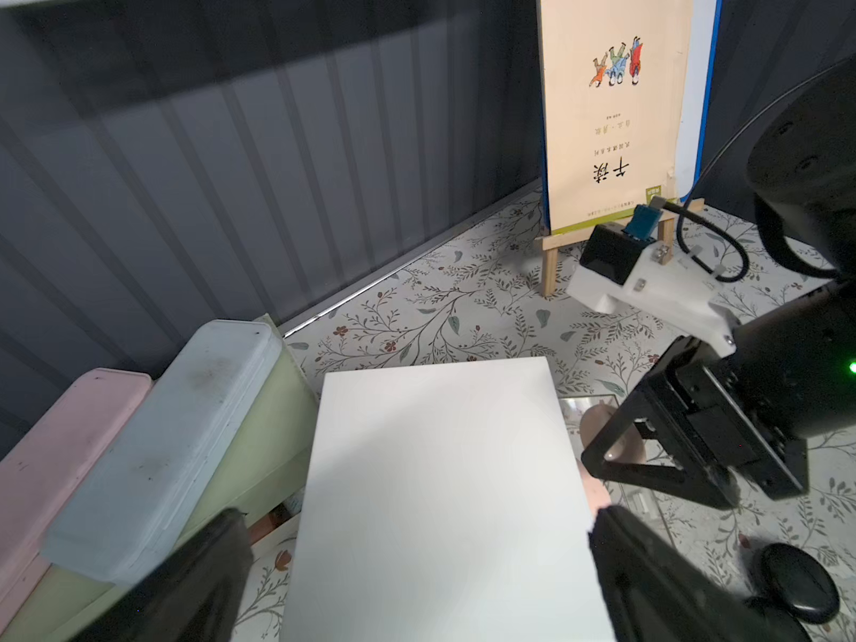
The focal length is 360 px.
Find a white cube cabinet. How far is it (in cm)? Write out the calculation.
Position in the image: (437, 489)
Endpoints: (304, 499), (587, 499)
Apparent size = 587 - 304 = 283 px
Actual size ≈ 16.3 cm
Distance from the camera = focal length × actual size / apparent size = 360 × 16.3 / 283 = 20.7 cm
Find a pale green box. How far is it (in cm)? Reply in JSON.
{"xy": [260, 444], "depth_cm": 29.6}
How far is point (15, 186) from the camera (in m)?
0.29
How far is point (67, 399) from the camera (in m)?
0.32
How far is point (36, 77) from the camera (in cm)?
27.1
